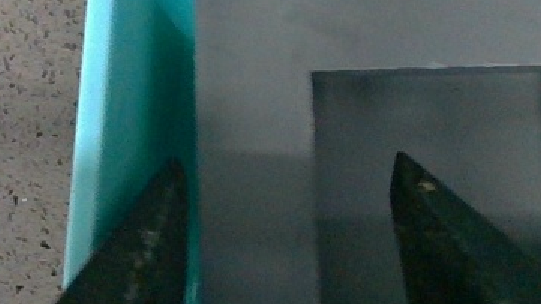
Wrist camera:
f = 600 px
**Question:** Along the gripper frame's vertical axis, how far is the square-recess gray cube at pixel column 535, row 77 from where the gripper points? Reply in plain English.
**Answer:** I'd say 0.4 inches up.

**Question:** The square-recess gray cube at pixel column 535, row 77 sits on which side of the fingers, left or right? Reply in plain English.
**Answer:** The square-recess gray cube at pixel column 535, row 77? right.

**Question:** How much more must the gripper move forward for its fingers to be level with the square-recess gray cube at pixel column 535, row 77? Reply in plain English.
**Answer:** Roughly 0.6 inches ahead of the tips.

